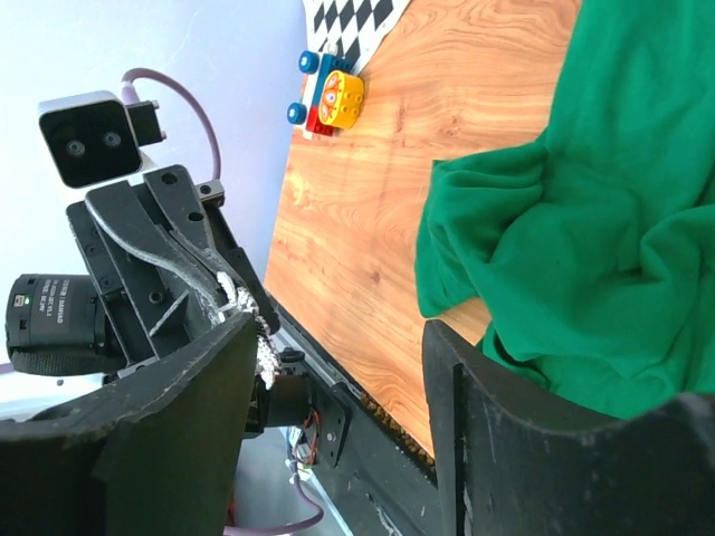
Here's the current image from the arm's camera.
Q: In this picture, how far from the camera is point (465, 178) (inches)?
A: Looks like 9.8 inches.
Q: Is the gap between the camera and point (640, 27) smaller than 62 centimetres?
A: Yes
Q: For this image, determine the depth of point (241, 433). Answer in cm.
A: Approximately 12.8 centimetres.
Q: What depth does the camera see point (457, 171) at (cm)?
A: Somewhere near 25.2 centimetres.
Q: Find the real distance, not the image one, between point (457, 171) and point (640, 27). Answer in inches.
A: Roughly 5.4 inches in a straight line.
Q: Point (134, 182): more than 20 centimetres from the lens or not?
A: Yes
